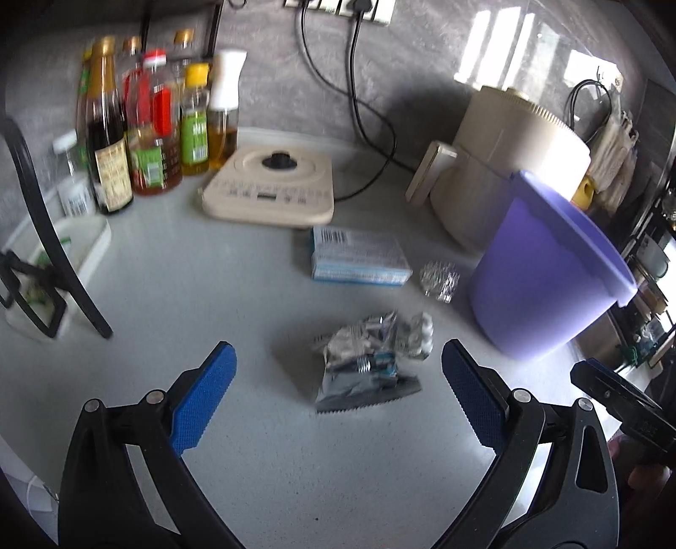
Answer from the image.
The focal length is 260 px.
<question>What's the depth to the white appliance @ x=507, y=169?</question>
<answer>0.269 meters</answer>
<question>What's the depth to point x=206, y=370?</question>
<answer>0.081 meters</answer>
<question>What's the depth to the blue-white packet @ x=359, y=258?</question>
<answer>0.270 meters</answer>
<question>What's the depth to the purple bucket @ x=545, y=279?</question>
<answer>0.176 meters</answer>
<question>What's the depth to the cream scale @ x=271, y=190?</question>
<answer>0.319 meters</answer>
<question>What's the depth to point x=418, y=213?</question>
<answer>0.415 meters</answer>
